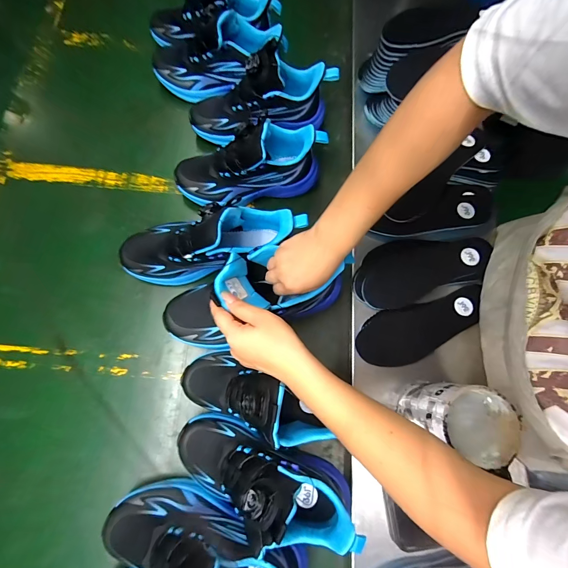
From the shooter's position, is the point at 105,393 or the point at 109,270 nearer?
the point at 105,393

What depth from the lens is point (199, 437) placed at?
1.247ft

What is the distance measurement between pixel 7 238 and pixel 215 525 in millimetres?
529

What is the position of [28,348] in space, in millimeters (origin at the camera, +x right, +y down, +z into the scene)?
(-375, 94, 455)

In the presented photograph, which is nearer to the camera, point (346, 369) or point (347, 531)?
point (347, 531)

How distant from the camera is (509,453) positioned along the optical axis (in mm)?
321

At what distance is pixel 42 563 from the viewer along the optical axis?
389 mm

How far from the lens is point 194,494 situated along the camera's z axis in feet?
1.263

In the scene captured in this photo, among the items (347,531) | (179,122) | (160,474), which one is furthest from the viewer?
(179,122)

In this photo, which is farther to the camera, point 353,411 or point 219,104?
point 219,104

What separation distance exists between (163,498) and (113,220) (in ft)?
1.369

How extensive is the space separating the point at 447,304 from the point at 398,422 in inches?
9.89

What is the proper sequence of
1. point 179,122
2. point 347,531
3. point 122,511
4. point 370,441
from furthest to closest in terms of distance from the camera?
point 179,122, point 122,511, point 347,531, point 370,441

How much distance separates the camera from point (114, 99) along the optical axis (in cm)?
58.4

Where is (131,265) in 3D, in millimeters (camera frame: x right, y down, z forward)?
(-217, -27, 439)

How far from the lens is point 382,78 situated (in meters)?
0.513

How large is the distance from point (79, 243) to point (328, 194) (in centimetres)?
42.4

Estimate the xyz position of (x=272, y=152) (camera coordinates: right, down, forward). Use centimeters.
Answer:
(-1.9, -21.7, 51.1)

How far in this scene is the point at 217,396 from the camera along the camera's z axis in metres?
0.393

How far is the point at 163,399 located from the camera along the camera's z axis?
0.441 meters

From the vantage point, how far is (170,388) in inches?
17.52

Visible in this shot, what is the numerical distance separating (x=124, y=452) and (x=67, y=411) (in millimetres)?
101

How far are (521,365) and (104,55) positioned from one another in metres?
0.812
